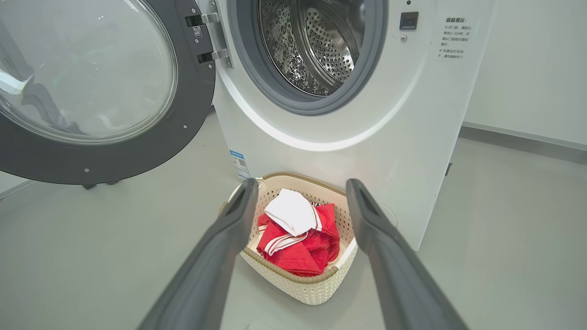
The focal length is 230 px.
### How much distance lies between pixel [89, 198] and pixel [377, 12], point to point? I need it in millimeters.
Approx. 1150 millimeters.

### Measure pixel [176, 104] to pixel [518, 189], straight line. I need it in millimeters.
Approx. 973 millimeters.

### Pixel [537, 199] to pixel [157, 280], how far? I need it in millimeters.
Approx. 1074 millimeters.

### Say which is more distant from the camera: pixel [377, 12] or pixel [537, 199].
Pixel [537, 199].

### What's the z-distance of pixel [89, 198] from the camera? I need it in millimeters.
Approx. 887 millimeters.

